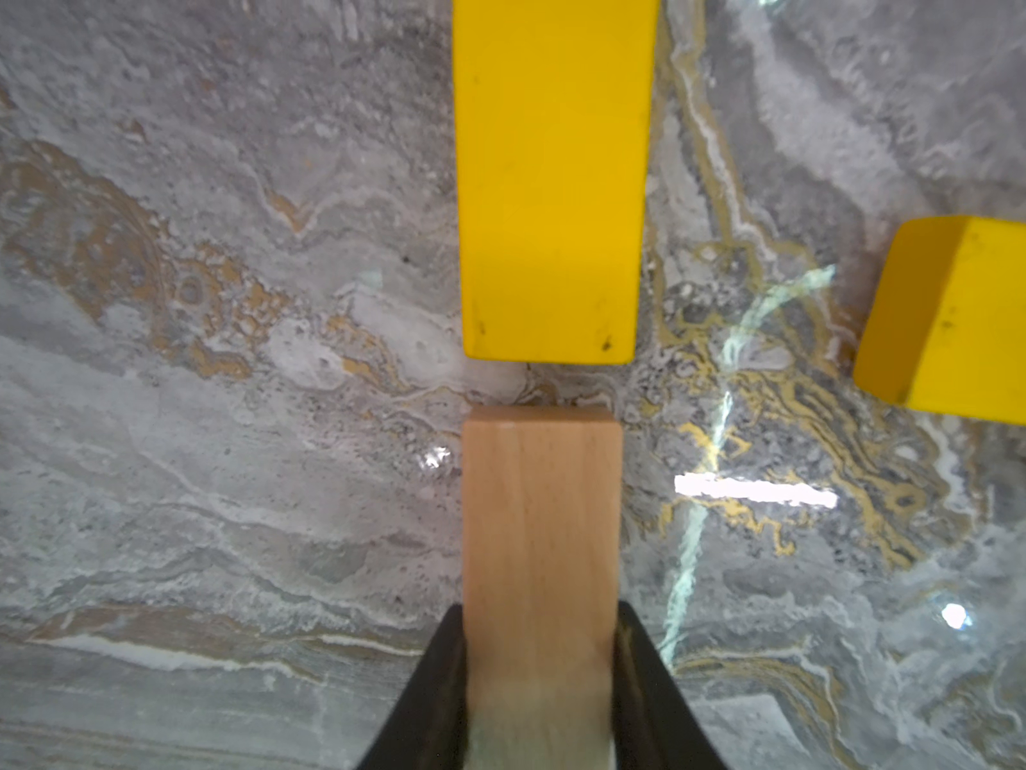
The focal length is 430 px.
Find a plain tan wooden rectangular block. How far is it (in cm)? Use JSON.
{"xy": [542, 458], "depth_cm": 7.7}
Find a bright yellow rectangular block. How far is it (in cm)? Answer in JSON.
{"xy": [551, 62], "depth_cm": 6.3}
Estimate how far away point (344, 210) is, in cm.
8.4
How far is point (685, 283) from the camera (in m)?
0.08
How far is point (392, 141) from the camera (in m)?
0.08
